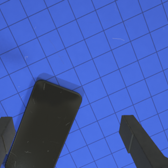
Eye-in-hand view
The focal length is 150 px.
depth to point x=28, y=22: 0.19 meters
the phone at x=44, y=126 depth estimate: 0.20 meters
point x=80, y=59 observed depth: 0.21 meters
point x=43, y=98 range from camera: 0.20 meters
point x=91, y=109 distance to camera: 0.22 meters
